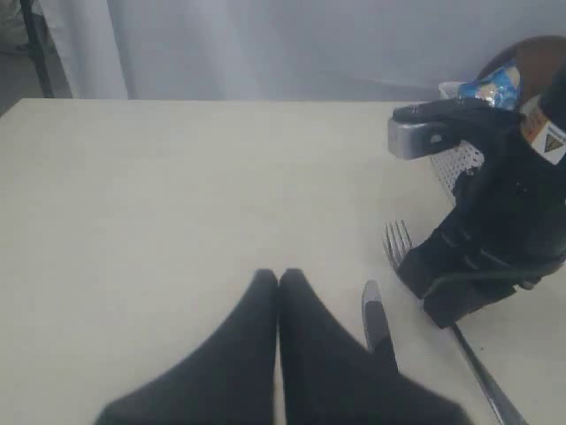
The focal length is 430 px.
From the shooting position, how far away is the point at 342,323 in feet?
1.088

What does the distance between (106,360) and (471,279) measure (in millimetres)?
247

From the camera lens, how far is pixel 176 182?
486 millimetres

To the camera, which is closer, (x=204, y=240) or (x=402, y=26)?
(x=204, y=240)

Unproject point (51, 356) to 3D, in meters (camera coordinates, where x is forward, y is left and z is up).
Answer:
(0.304, 0.159, -0.113)

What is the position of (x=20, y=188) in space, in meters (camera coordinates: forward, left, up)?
(0.468, 0.277, 0.005)

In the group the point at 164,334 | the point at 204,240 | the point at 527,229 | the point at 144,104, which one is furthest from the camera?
the point at 144,104

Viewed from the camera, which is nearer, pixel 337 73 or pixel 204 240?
pixel 204 240

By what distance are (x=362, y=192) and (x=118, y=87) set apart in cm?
54.5

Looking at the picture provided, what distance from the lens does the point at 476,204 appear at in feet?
0.861

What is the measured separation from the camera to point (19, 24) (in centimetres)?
105.8

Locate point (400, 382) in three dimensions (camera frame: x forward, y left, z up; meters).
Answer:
(0.062, -0.017, -0.027)

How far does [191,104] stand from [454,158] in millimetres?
399

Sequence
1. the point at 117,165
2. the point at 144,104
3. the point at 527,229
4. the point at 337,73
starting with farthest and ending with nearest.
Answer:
1. the point at 337,73
2. the point at 144,104
3. the point at 117,165
4. the point at 527,229

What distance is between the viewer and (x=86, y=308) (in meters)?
0.338

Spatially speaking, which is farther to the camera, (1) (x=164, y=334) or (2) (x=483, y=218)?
(1) (x=164, y=334)

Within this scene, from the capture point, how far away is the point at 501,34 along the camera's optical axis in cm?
74.4

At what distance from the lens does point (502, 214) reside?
249 millimetres

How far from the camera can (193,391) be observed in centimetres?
5.9

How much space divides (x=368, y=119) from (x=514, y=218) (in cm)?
40.9

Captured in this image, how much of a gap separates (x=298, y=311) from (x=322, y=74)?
733 millimetres

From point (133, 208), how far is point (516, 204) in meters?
0.345

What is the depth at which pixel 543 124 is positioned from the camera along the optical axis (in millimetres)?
222
